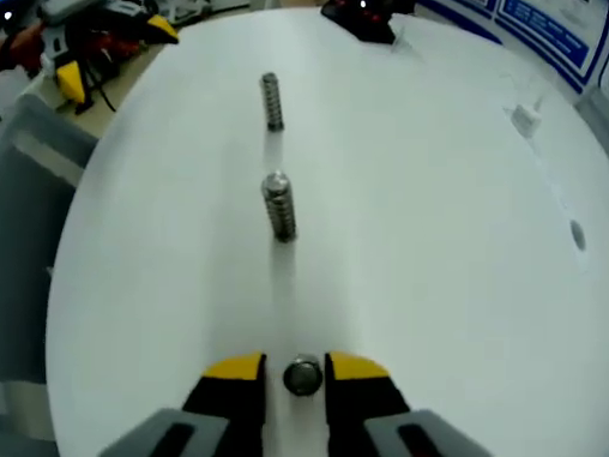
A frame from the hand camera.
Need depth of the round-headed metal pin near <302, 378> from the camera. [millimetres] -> Approximately 81 mm.
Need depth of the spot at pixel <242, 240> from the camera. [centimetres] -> Somewhere near 17.1 cm.
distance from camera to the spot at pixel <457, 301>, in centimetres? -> Estimated at 14.7 cm.
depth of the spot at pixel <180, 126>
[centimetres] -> About 23.4 cm from the camera.
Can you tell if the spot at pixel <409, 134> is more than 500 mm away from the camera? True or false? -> False
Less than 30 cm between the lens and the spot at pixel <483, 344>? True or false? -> True
